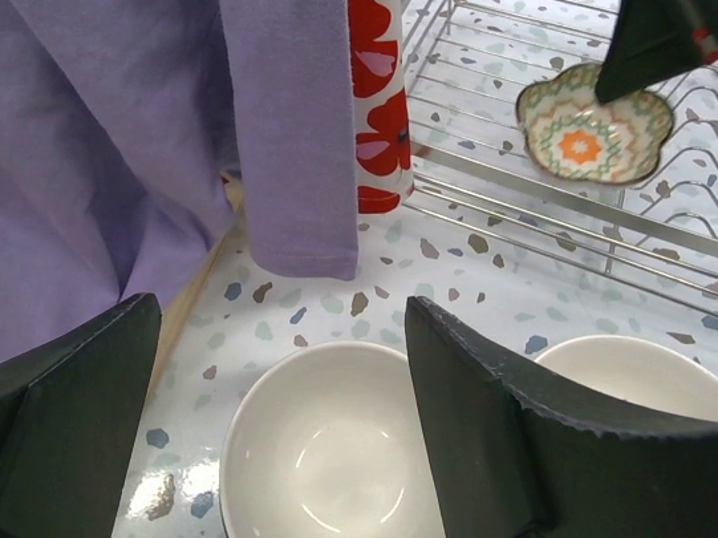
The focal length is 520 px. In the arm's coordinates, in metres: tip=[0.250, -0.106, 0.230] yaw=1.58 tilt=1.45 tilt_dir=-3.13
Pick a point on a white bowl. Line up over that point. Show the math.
White bowl: at (328, 445)
Where the gripper would land: (303, 436)
Offset right in the picture ≈ 0.013 m
Offset up in the picture ≈ -0.003 m
Picture right, in the arm's axes = (cos(yaw), sin(yaw)) = (cos(1.58), sin(1.58)) = (-0.009, 1.000)
Picture up, in the arm's axes = (-sin(yaw), cos(yaw)) = (-1.000, -0.009)
Move = offset right × picture right + offset up × picture up = 0.013 × (-0.009, 1.000) + (-0.003) × (-1.000, -0.009) = (0.003, 0.013) m
Target = tip + move = (0.250, -0.106) + (0.003, 0.013) = (0.253, -0.093) m
Length of the move = √(0.003² + 0.013²) = 0.013 m
Lined up to begin with (within 0.02 m)? 0.013 < 0.02, so yes
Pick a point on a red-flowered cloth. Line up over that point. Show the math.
Red-flowered cloth: at (374, 60)
Where the gripper would land: (303, 436)
Offset right in the picture ≈ 0.039 m
Offset up in the picture ≈ 0.141 m
Picture right, in the arm's axes = (cos(yaw), sin(yaw)) = (cos(1.58), sin(1.58)) = (-0.009, 1.000)
Picture up, in the arm's axes = (-sin(yaw), cos(yaw)) = (-1.000, -0.009)
Move = offset right × picture right + offset up × picture up = 0.039 × (-0.009, 1.000) + 0.141 × (-1.000, -0.009) = (-0.141, 0.038) m
Target = tip + move = (0.250, -0.106) + (-0.141, 0.038) = (0.109, -0.068) m
Length of the move = √((-0.141)² + 0.038²) = 0.146 m
Lined up to begin with (within 0.02 m)? 0.146 ≥ 0.02, so no
